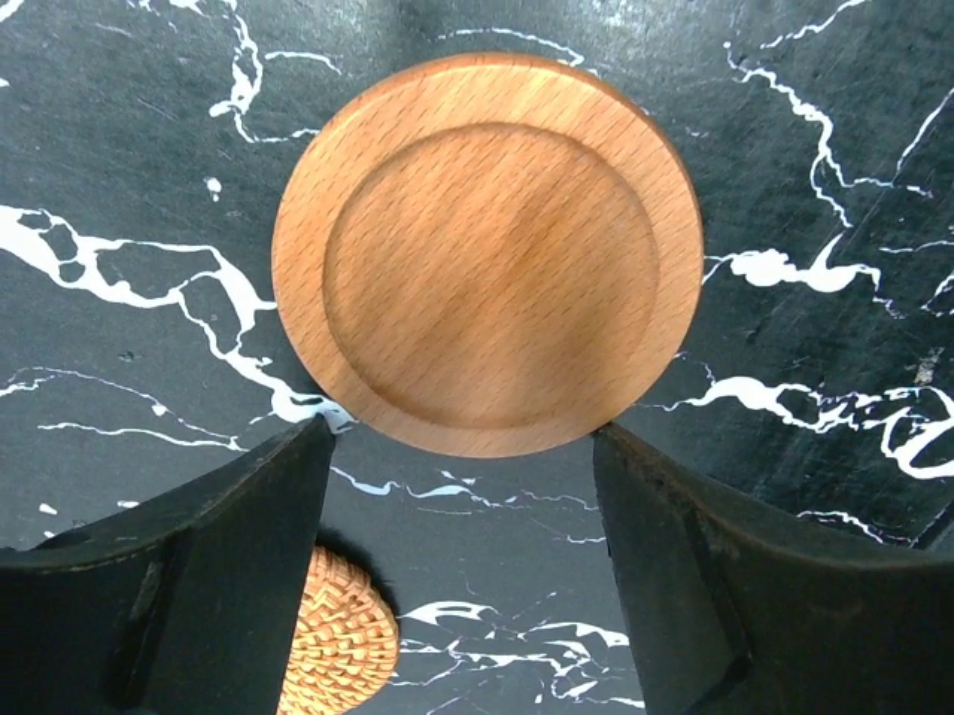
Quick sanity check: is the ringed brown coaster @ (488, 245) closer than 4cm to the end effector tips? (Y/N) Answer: N
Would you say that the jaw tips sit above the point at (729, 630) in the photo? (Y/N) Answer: Y
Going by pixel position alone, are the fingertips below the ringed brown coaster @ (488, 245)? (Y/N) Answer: Y
